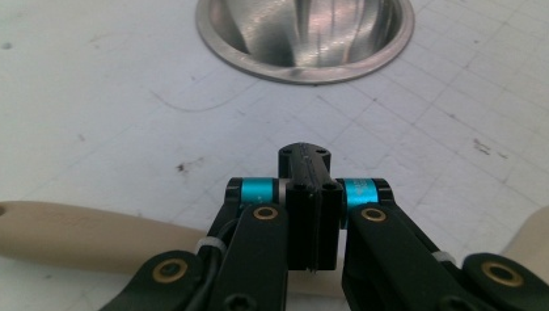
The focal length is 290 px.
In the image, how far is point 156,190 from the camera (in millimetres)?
129

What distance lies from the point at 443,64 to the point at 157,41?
17.9cm

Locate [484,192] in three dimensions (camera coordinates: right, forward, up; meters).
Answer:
(0.095, 0.128, -0.017)

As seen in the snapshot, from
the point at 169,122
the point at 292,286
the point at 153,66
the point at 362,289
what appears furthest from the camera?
the point at 153,66

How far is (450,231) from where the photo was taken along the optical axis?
11.9 cm

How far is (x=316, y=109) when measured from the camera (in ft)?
0.501

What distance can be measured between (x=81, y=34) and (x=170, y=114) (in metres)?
0.100

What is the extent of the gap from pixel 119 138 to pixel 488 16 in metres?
0.247

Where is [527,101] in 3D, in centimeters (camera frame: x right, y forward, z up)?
(13.8, 15.4, 2.9)

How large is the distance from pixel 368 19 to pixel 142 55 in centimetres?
14.7

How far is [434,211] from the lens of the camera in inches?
4.84

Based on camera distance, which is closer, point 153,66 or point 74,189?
point 74,189

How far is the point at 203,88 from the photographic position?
0.161 meters

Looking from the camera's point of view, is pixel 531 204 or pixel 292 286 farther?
pixel 531 204

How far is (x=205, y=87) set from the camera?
0.162 meters

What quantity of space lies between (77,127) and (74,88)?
3.1cm

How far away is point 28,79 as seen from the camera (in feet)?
0.545

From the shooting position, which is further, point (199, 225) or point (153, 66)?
point (153, 66)

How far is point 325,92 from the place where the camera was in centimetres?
15.9

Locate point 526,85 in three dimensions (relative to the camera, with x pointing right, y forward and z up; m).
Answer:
(0.143, 0.160, 0.039)

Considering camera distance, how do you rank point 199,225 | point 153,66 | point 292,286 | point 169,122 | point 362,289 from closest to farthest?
1. point 362,289
2. point 292,286
3. point 199,225
4. point 169,122
5. point 153,66

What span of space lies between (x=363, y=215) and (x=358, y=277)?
0.048ft

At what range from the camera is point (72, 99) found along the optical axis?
0.158 m
